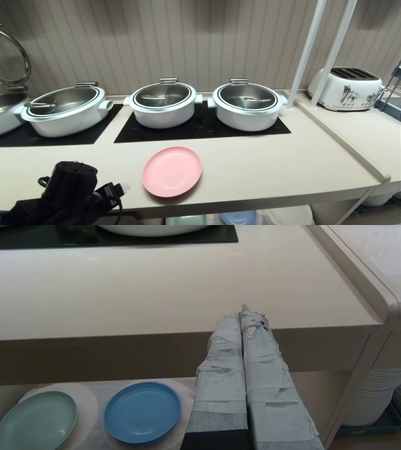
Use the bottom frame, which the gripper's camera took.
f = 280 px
> Say whether the surface at (38, 444) is located less than 1100 mm from the camera that shot this.
yes
> What's the camera depth reading for the blue plate at pixel (142, 412)?
745 mm
> What's the distance from my viewpoint to the mint-green plate at pixel (34, 428)?
734 mm
> For this image, determine the depth of the surface at (399, 240).
552 mm
> Which sits closer to the camera, the surface at (28, 333) or the surface at (225, 261), in this frame?
the surface at (28, 333)
> Looking at this photo, what's the depth of the surface at (143, 338)?
366 mm
> i need the depth for the surface at (365, 338)
375 mm
